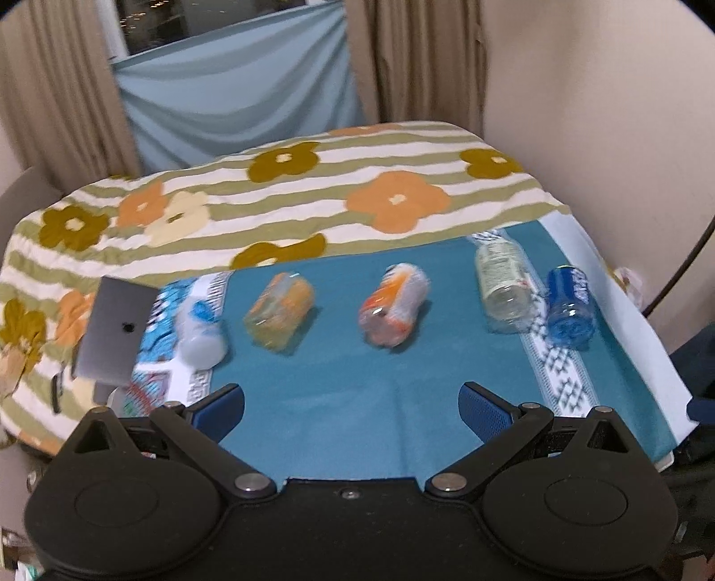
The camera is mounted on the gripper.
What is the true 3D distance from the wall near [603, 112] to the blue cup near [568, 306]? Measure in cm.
roughly 77.4 centimeters

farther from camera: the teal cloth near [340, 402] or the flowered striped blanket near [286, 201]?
My answer is the flowered striped blanket.

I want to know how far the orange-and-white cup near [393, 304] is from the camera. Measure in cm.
The camera is 35.3 centimeters from the orange-and-white cup near [393, 304].

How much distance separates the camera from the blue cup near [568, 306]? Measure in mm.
Roughly 325 millimeters.

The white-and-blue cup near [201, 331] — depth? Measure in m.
Estimated at 0.363 meters.

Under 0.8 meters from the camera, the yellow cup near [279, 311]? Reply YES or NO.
YES.

